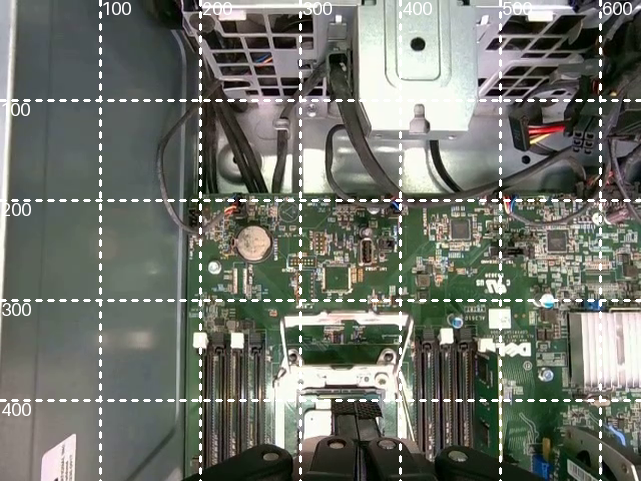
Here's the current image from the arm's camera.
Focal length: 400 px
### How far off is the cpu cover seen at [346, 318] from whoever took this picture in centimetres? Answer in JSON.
{"result_cm": 23.2}

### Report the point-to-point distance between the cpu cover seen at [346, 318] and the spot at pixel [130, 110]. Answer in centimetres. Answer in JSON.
{"result_cm": 15.3}

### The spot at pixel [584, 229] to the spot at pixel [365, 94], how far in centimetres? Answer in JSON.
{"result_cm": 17.0}

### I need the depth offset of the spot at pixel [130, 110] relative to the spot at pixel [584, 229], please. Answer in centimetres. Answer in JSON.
{"result_cm": -6.5}

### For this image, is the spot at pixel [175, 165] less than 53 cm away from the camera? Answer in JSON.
{"result": true}

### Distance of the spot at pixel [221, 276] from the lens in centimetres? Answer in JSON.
{"result_cm": 23.5}

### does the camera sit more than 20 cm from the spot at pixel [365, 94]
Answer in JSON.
{"result": false}

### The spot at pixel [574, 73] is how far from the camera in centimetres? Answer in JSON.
{"result_cm": 16.4}

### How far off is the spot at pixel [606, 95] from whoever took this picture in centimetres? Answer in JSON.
{"result_cm": 15.4}

